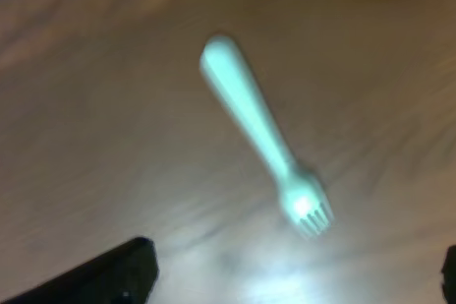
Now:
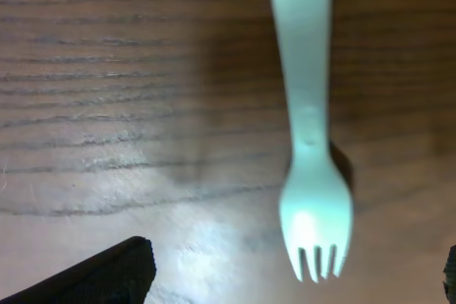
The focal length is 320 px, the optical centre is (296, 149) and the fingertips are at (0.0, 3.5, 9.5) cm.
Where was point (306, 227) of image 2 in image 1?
[301, 207]
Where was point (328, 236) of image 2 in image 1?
[314, 205]
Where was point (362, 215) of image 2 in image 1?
[329, 187]
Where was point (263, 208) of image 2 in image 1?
[270, 213]
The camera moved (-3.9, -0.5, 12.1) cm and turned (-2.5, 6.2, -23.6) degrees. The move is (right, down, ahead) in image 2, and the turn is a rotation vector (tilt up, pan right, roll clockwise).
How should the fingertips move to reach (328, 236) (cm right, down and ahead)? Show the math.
In image 1: (314, 205)
Lens distortion: small
Without the rotation = (314, 205) rotated by (2.5, -6.2, 23.6) degrees = (259, 187)
Shift in x = 259 − 328 = -69 px
Pixels from centre = 259 − 296 = -37 px
Depth = (focal length × move right − pixels from centre × move ahead) / shift = (320 × (-3.9) − (-37) × 12.1) / (-69) = (-1248 − (-447.7)) / (-69) = -800.3 / (-69) = 11.6 cm
Right of the camera = (x − centre x) × depth / focal length = (328 − 296) × 11.6 / 320 = 1.2 cm
Down from the camera = (y − centre y) × depth / focal length = (236 − 149) × 11.6 / 320 = 3.2 cm
From the fingertips = (right, down, depth) − fingertips = (1.2, 3.2, 11.6) − (0.0, 3.5, 9.5) = (1.2, -0.3, 2.1) cm
Would the fingertips close on that exact spot? no
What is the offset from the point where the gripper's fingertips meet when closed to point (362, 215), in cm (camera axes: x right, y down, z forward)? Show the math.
In image 1: (329, 187)
Lens distortion: small
Without the rotation = (329, 187) rotated by (2.5, -6.2, 23.6) degrees = (280, 176)
Shift in x = 280 − 362 = -82 px
Pixels from centre = 280 − 296 = -16 px
Depth = (focal length × move right − pixels from centre × move ahead) / shift = (320 × (-3.9) − (-16) × 12.1) / (-82) = (-1248 − (-193.6)) / (-82) = -1054.4 / (-82) = 12.9 cm
Right of the camera = (x − centre x) × depth / focal length = (362 − 296) × 12.9 / 320 = 2.7 cm
Down from the camera = (y − centre y) × depth / focal length = (215 − 149) × 12.9 / 320 = 2.7 cm
From the fingertips = (right, down, depth) − fingertips = (2.7, 2.7, 12.9) − (0.0, 3.5, 9.5) = (2.7, -0.8, 3.4) cm
Would the fingertips close on that exact spot? no
